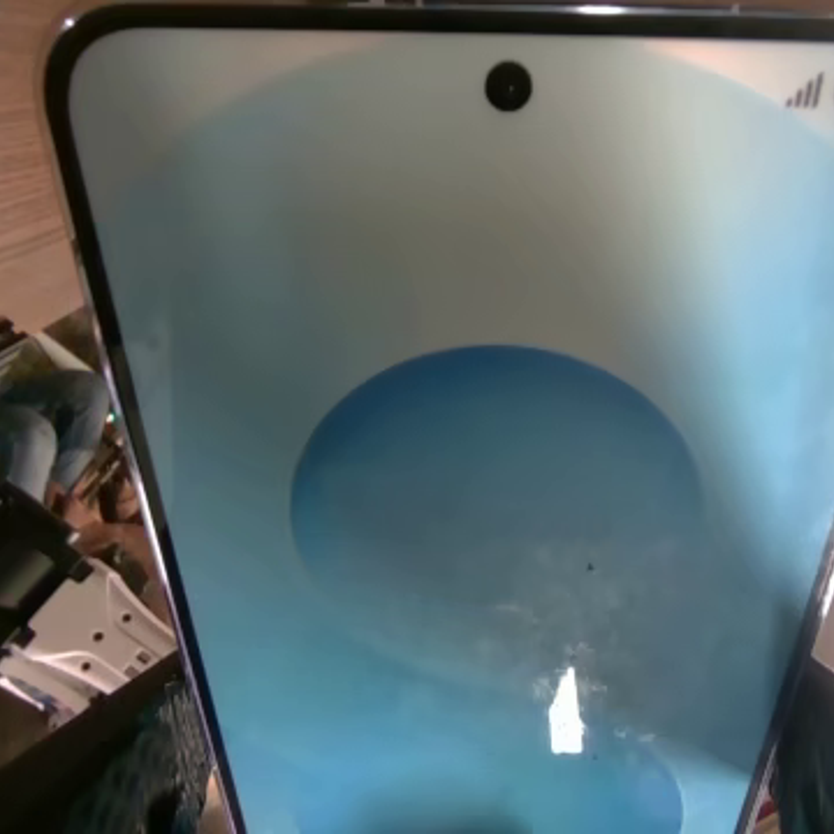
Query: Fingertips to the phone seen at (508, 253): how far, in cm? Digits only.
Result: 5.7
